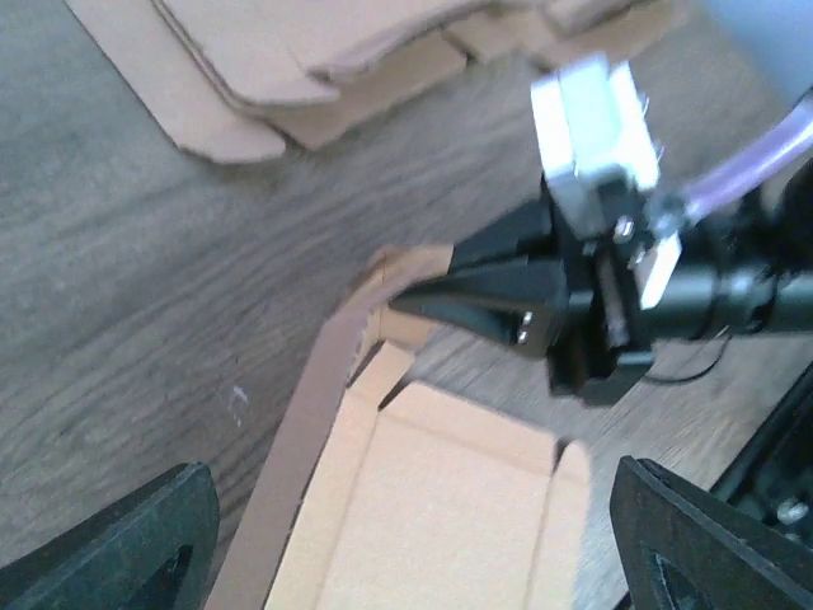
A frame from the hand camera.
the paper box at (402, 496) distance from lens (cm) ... 30.0
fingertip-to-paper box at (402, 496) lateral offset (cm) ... 0.7 to the left
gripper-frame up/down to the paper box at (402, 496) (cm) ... 15.7 down
